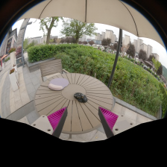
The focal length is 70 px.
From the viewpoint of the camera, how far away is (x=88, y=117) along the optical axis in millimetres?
427

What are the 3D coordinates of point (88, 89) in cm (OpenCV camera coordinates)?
(5.1, 7.0, 69.3)

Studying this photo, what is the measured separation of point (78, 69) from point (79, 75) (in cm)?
155.8

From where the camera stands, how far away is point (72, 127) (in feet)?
1.147

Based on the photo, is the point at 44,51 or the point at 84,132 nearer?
the point at 84,132

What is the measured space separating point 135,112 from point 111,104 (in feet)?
5.240

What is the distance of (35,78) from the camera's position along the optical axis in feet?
6.668

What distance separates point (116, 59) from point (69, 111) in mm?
1023

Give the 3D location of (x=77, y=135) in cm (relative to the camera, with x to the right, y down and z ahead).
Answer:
(-11.5, 94.7, 87.1)

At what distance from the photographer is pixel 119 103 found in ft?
5.098

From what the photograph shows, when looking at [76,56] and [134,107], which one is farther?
[76,56]

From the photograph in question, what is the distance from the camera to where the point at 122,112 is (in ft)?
4.390

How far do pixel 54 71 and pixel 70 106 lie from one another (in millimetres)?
1017

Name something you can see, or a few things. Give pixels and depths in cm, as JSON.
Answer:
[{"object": "grey chair", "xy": [51, 69], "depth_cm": 119.5}, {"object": "dark mouse", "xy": [80, 97], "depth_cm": 54.4}, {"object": "parasol pole", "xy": [118, 47], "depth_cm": 83.9}, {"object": "round wooden slatted table", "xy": [93, 88], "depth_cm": 72.3}]

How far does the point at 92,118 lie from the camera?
1.391 feet

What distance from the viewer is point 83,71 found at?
7.637ft

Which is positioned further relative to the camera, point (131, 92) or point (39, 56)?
point (39, 56)

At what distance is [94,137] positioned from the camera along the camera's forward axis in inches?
33.82
